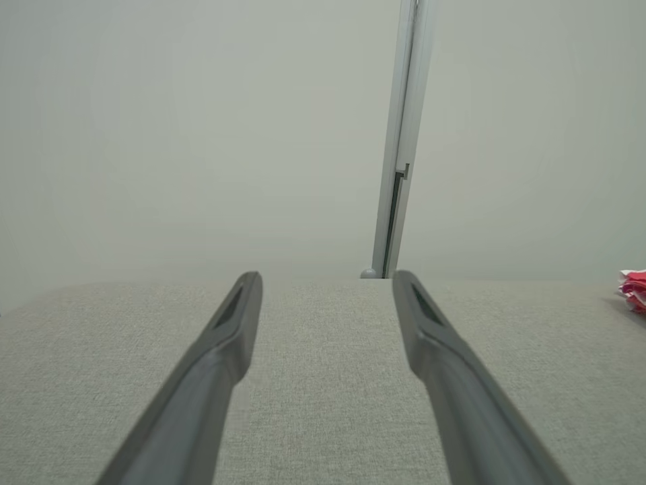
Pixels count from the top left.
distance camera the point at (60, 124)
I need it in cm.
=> 68.3 cm
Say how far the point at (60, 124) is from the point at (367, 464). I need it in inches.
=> 32.7 in
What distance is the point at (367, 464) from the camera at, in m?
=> 0.217 m
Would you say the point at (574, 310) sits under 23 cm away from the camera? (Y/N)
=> N
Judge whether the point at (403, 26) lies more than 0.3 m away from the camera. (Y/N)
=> Y
